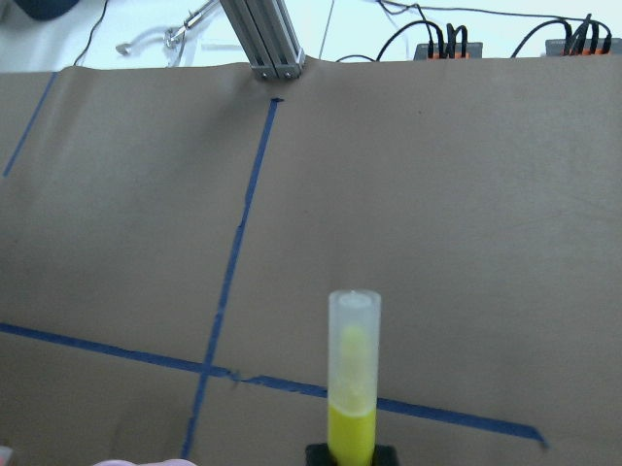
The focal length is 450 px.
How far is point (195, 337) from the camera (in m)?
0.47
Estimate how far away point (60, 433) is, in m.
0.47
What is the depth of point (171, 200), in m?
0.56
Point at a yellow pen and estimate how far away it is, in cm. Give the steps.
Location: (353, 310)
Endpoints: (329, 377), (376, 377)
Size in the image = 376 − 329 = 47 px
True size ≈ 1.5 cm
Distance = focal length × true size / size in the image = 450 × 1.5 / 47 = 14.4 cm
